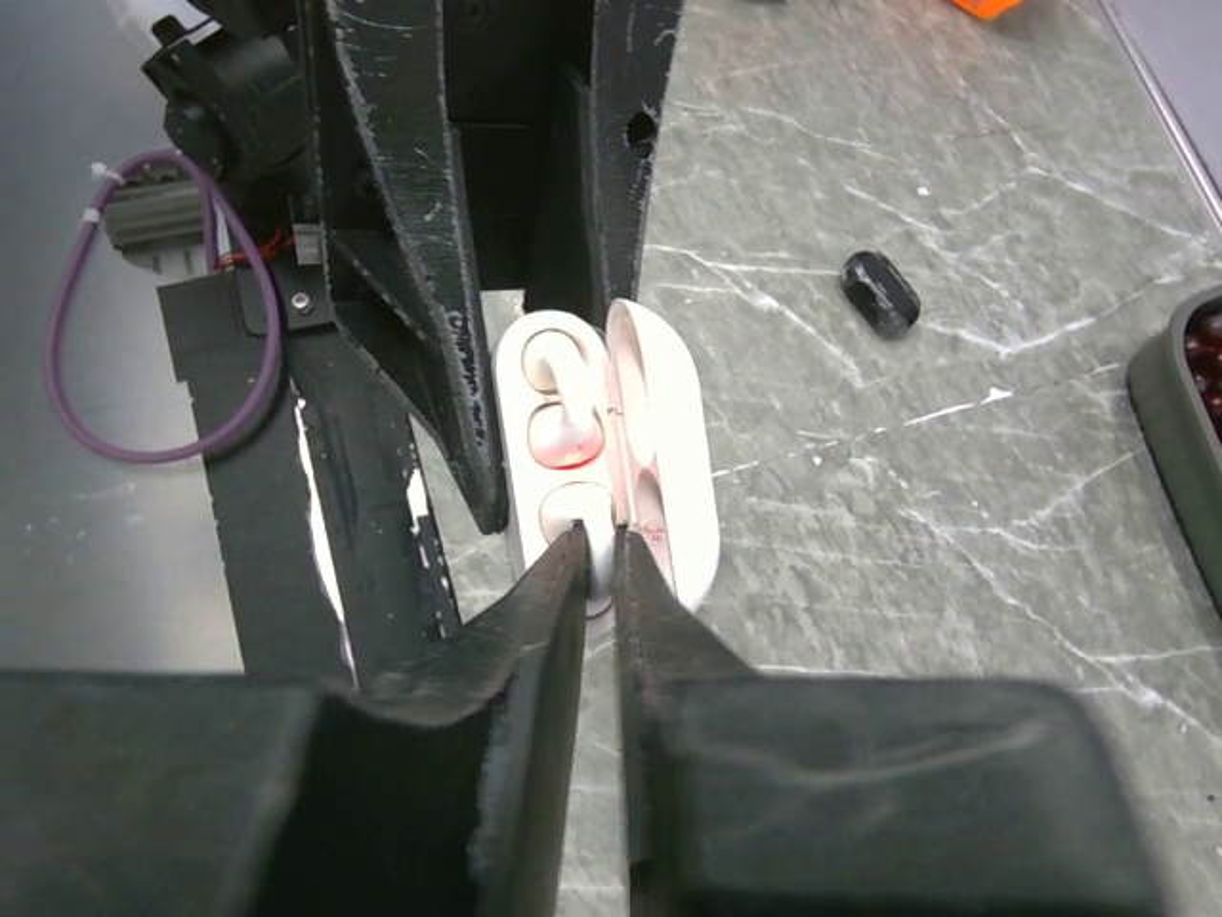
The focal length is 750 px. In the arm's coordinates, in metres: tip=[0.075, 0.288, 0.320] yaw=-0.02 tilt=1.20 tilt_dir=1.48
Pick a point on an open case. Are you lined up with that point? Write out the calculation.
Open case: pixel (573, 449)
Going straight down, the gripper lands at: (598, 547)
Offset right in the picture: about -0.006 m
Offset up in the picture: about 0.019 m
Picture right, in the arm's axes = (cos(yaw), sin(yaw)) = (cos(-0.02), sin(-0.02)) = (1.000, -0.020)
Picture up, in the arm's axes = (-sin(yaw), cos(yaw)) = (0.020, 1.000)
Move = offset right * picture right + offset up * picture up = -0.006 * (1.000, -0.020) + 0.019 * (0.020, 1.000) = (-0.006, 0.019) m
Target = tip + move = (0.075, 0.288) + (-0.006, 0.019) = (0.069, 0.307) m
Distance to move = sqrt((-0.006)^2 + 0.019^2) = 0.01992 m
Lined up (within 0.02 m)? 0.01992 < 0.02, so yes
